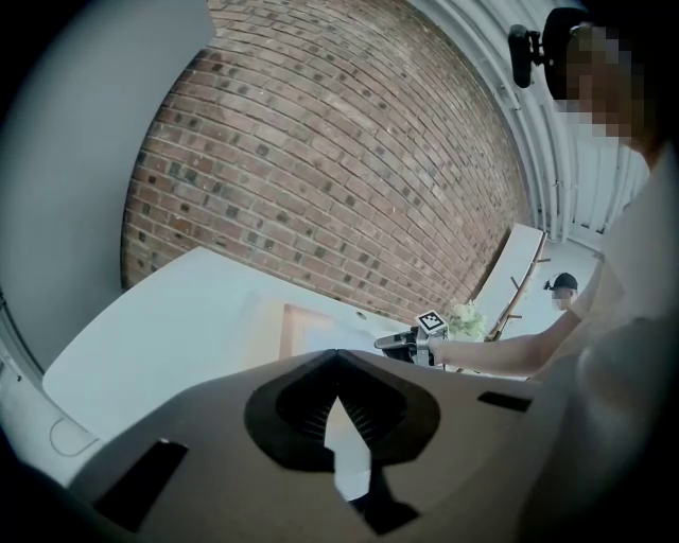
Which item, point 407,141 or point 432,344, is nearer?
point 432,344

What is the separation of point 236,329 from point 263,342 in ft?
0.333

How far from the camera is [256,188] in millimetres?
491

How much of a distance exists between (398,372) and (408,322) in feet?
3.625

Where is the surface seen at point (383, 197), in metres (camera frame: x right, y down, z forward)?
(0.199, -0.306, 0.628)

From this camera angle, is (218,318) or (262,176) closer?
(218,318)

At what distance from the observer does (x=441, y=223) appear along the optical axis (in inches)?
30.10

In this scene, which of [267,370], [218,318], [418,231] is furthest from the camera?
[418,231]

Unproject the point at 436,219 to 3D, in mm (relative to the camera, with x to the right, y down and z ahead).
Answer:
(528, -271, 745)

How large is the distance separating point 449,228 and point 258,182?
970 millimetres

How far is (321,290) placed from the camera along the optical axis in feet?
2.369

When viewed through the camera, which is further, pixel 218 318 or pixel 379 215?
pixel 379 215

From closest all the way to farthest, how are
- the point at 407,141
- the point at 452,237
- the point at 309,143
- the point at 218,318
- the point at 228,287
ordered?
the point at 218,318 < the point at 228,287 < the point at 309,143 < the point at 407,141 < the point at 452,237

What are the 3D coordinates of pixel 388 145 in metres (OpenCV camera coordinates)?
(0.214, -0.510, 0.541)

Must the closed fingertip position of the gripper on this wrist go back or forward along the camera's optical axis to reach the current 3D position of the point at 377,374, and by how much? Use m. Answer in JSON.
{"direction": "back", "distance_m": 0.040}

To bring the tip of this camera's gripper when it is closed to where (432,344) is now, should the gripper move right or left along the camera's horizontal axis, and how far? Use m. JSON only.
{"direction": "right", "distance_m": 0.219}

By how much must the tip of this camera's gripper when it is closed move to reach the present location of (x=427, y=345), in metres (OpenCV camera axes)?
(0.207, 0.124, 0.221)

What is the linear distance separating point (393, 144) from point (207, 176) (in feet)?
2.360

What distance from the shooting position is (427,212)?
2.338 feet

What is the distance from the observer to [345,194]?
0.584 metres

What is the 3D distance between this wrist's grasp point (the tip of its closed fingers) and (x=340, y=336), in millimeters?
413

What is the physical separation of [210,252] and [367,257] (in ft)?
2.121

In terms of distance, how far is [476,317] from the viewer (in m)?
0.478

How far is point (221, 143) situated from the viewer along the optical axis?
1.284 feet

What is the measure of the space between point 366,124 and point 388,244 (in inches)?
20.40

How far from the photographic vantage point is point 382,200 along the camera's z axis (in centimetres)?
63.2

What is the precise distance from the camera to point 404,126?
0.518 meters
